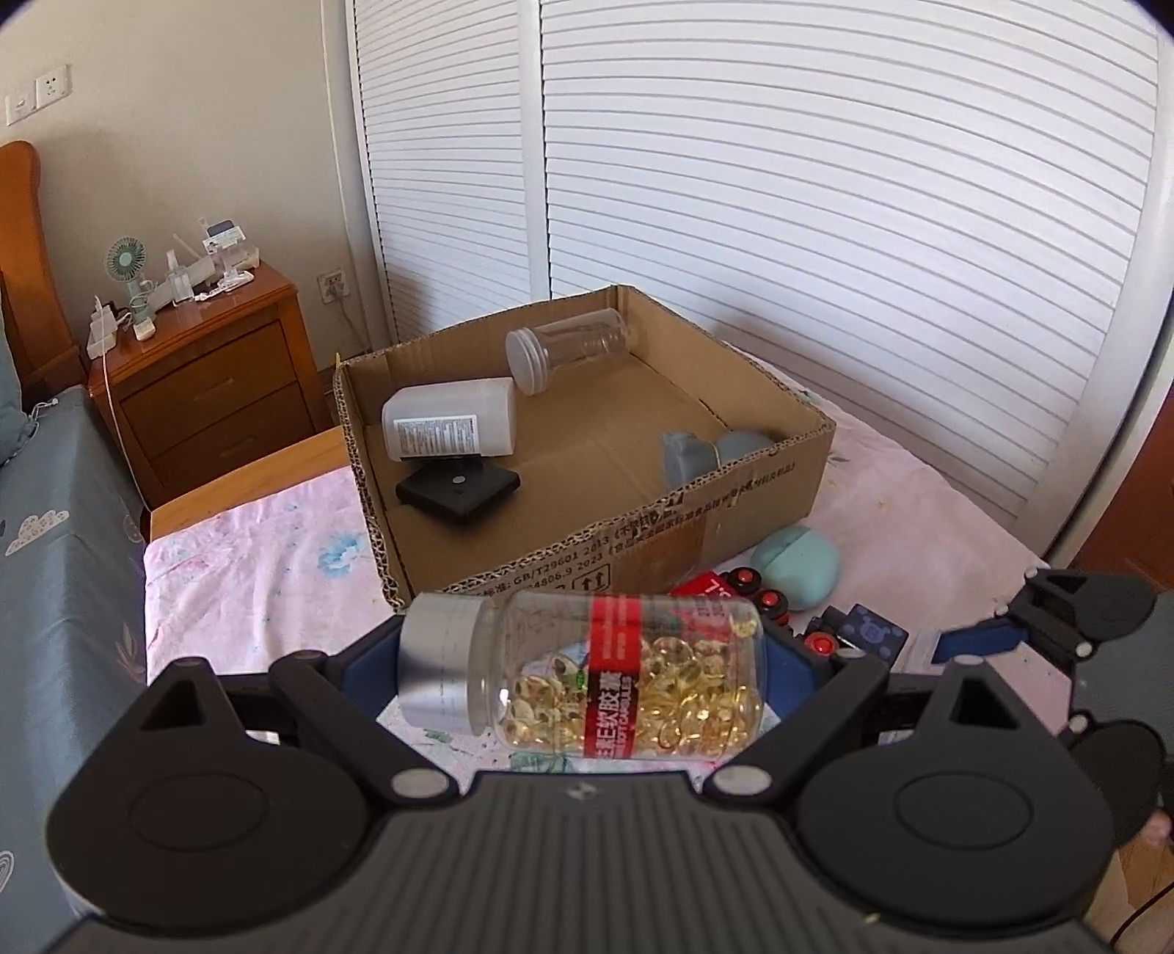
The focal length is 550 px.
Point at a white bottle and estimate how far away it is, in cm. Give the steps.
Position in the image: (454, 419)
Edges: (381, 422), (514, 416)
Apparent size = sqrt((514 - 381)^2 + (422 - 416)^2) = 133 px
Physical size ≈ 8.5 cm
Distance = focal length * physical size / apparent size = 550 * 8.5 / 133 = 35.2 cm
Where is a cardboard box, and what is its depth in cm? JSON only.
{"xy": [633, 541], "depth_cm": 24.9}
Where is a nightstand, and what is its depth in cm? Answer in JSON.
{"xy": [226, 385], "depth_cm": 90.9}
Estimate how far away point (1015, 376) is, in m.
0.386
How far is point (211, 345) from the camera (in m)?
0.842
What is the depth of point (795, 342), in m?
0.569
